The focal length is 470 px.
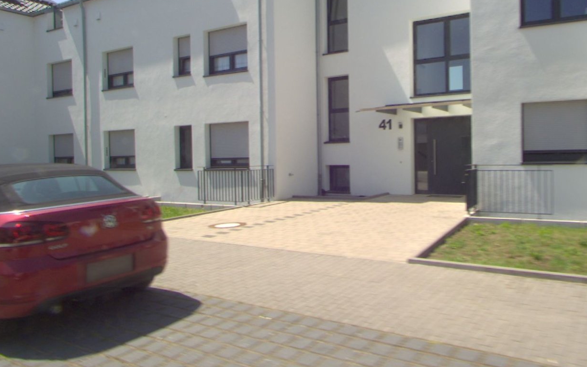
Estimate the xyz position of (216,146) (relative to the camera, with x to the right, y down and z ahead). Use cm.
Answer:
(-245, -115, 1528)

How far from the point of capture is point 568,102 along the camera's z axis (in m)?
9.63

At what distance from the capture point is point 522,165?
9933 mm

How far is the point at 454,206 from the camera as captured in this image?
11276 mm

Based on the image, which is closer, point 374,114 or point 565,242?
point 565,242

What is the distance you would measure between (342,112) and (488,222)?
735 cm

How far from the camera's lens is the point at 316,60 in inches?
602

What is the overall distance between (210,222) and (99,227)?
19.0ft

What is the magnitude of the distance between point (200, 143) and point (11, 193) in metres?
11.2

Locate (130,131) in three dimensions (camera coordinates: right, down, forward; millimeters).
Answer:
(-5951, -1867, 17657)

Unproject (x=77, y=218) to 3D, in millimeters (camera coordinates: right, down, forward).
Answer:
(-1837, 281, 4165)

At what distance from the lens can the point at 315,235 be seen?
823 centimetres

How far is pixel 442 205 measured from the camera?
11.4m

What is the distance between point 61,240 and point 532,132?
9.48 metres

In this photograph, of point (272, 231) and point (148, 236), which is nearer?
point (148, 236)

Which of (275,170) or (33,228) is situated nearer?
(33,228)

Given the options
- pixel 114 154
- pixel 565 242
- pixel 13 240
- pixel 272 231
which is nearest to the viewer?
pixel 13 240

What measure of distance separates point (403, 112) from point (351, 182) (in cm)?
274

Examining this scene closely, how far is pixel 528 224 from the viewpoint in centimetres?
865

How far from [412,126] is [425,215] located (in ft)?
15.0

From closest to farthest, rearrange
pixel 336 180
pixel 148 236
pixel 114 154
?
pixel 148 236 < pixel 336 180 < pixel 114 154

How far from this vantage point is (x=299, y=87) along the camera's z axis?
1448cm

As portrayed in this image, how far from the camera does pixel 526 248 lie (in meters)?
6.60
